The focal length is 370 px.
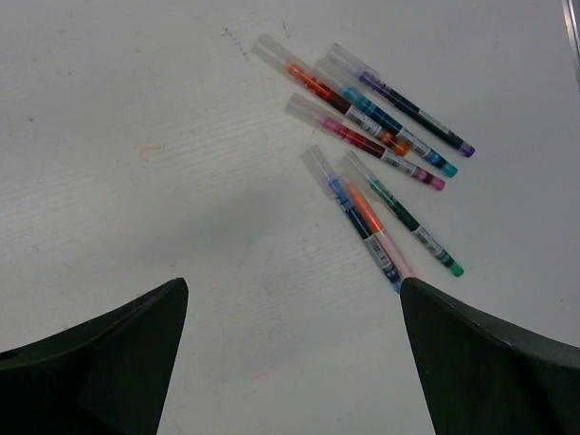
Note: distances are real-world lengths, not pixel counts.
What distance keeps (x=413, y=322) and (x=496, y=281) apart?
23.4cm

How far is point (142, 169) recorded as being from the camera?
0.278 meters

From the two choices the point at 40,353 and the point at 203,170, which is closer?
the point at 40,353

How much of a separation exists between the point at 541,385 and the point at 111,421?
0.093m

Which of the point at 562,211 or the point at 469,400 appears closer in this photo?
the point at 469,400

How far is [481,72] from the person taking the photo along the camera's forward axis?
0.981 feet

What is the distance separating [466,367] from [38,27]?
0.323 meters

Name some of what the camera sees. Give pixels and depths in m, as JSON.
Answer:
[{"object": "pen caps", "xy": [271, 49], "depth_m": 0.279}]

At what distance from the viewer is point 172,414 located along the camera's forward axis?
0.302m

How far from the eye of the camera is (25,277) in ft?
0.909

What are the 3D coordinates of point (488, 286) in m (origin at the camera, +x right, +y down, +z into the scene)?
(0.175, 0.061, 0.322)

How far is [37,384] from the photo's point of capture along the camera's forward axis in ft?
0.212

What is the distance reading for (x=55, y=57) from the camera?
0.864ft

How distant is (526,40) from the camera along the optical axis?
0.986 feet

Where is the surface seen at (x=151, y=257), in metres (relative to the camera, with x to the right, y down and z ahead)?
(-0.106, 0.030, 0.286)

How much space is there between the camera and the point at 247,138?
0.284 m

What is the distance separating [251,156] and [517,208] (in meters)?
0.231

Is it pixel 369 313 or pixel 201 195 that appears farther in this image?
pixel 369 313
